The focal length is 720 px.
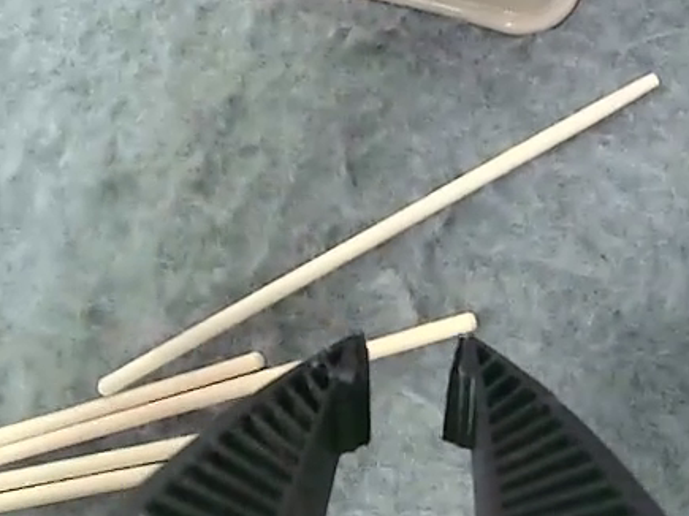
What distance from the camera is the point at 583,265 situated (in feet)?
0.66

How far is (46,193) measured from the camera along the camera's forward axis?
263 mm

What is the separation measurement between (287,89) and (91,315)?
0.10m

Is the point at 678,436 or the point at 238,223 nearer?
the point at 678,436

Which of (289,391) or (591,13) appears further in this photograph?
(591,13)

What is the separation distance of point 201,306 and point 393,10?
11.7 cm

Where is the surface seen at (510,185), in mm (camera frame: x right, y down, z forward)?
(50, -22, 212)

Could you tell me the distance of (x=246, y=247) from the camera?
0.762ft

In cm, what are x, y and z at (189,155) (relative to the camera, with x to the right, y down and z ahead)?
(-5.3, -3.5, 24.9)

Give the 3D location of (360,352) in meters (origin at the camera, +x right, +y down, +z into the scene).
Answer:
(0.003, 0.017, 0.133)

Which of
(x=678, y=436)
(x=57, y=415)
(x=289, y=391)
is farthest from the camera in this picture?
(x=57, y=415)

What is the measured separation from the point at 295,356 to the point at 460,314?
51 millimetres

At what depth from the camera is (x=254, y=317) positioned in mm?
224

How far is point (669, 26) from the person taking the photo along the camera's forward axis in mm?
211

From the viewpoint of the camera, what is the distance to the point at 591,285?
0.650ft

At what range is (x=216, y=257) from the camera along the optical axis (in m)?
0.23

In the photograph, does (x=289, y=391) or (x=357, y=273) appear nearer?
(x=289, y=391)

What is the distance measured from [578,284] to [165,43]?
17.0cm

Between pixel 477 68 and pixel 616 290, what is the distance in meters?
0.08

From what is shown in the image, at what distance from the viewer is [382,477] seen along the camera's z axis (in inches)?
7.91

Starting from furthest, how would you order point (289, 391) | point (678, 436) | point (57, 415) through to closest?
1. point (57, 415)
2. point (678, 436)
3. point (289, 391)

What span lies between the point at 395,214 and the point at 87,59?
0.14 metres

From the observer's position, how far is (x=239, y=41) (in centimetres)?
25.6
